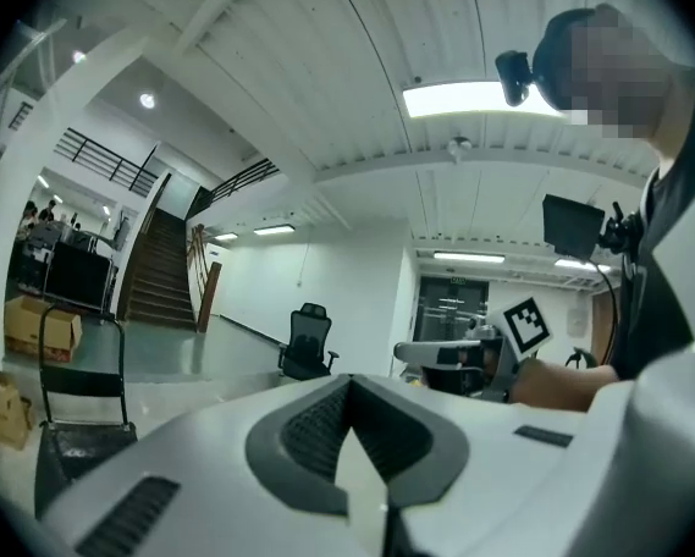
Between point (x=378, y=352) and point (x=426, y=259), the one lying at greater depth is point (x=426, y=259).
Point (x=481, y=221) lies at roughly 243 centimetres from the camera.
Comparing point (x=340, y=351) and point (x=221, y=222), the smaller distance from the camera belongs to point (x=340, y=351).
